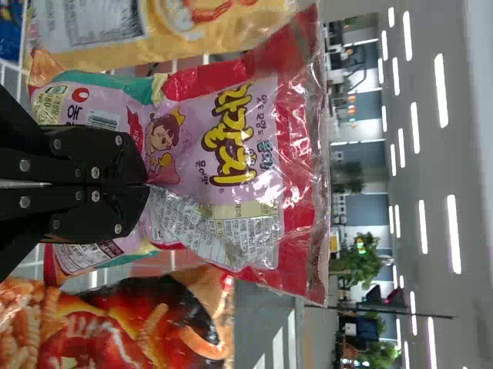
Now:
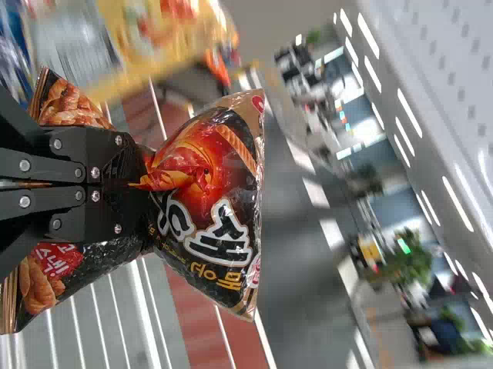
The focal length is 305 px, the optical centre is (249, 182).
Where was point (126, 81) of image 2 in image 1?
[144, 56]
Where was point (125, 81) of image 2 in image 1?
[143, 56]
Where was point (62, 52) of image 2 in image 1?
out of view
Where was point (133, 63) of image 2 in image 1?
[159, 38]
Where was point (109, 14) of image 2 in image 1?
out of view
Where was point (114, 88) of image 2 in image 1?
[126, 59]
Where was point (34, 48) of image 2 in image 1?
out of view
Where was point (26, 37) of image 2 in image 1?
out of view
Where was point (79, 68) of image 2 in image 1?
[87, 20]
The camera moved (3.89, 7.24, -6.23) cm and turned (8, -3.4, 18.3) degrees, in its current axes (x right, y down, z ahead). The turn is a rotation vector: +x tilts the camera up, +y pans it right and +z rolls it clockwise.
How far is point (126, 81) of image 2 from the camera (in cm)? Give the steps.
Same point in image 1: (144, 56)
Lens distortion: small
Corrected for the turn = (144, 56) rotated by (-8, 3.4, -18.3) degrees = (142, 138)
Parallax in y = 138 - 81 = 57 px
Pixels from centre = 138 - 182 = -44 px
Depth = (focal length * move down - pixels from centre * move ahead) / parallax = (305 * 7.24 - (-44) * (-6.23)) / 57 = (2208.2 - 274.12) / 57 = 1934.08 / 57 = 33.9 cm
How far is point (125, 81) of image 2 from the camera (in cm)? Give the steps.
Same point in image 1: (143, 56)
Lens distortion: small
Corrected for the turn = (143, 56) rotated by (-8, 3.4, -18.3) degrees = (141, 139)
Parallax in y = 139 - 81 = 58 px
Pixels from centre = 139 - 182 = -43 px
Depth = (focal length * move down - pixels from centre * move ahead) / parallax = (305 * 7.24 - (-43) * (-6.23)) / 58 = (2208.2 - 267.89) / 58 = 1940.31 / 58 = 33.5 cm
